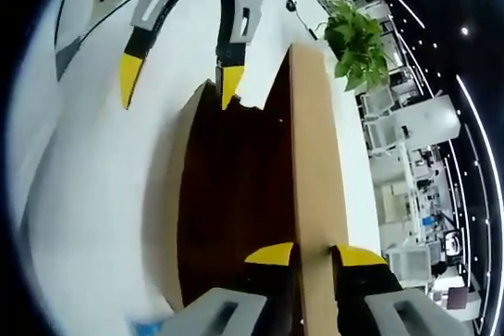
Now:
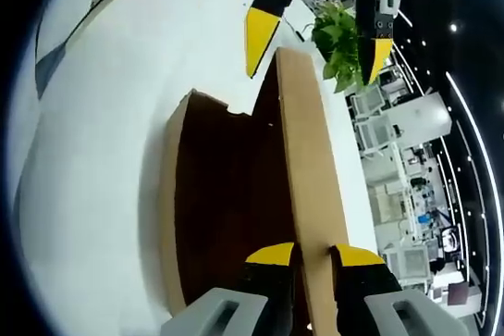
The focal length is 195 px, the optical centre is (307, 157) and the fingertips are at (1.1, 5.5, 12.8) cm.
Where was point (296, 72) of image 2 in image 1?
[307, 70]
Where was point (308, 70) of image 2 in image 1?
[319, 68]
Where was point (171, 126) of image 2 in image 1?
[183, 116]
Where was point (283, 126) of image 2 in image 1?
[291, 124]
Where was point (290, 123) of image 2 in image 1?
[298, 121]
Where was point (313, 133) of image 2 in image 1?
[320, 132]
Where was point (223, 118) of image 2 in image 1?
[235, 111]
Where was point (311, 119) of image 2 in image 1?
[319, 118]
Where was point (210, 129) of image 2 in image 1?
[221, 122]
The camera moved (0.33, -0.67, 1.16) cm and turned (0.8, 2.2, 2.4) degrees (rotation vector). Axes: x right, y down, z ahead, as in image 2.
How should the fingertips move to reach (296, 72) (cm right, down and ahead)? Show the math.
Same point in image 1: (307, 70)
Lens distortion: small
Corrected for the turn = (307, 70) rotated by (-0.8, -2.2, -2.4) degrees = (296, 73)
Disparity in y = 73 - 72 = 1 px, too small to triangulate
Estimated depth ≈ 16.7 cm
Right of the camera ≈ -1.0 cm
Down from the camera ≈ -7.7 cm
Offset = (right, down, depth) - fingertips = (-1.0, -7.7, 16.7) - (1.1, 5.5, 12.8) = (-2.1, -13.2, 3.9) cm
Between the fingers? no
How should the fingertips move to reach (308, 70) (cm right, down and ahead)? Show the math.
Same point in image 1: (319, 68)
Lens distortion: small
Corrected for the turn = (319, 68) rotated by (-0.8, -2.2, -2.4) degrees = (308, 71)
Disparity in y = 71 - 70 = 1 px, too small to triangulate
Estimated depth ≈ 17.6 cm
Right of the camera ≈ 0.1 cm
Down from the camera ≈ -8.4 cm
Offset = (right, down, depth) - fingertips = (0.1, -8.4, 17.6) - (1.1, 5.5, 12.8) = (-1.0, -13.9, 4.8) cm
Between the fingers? no
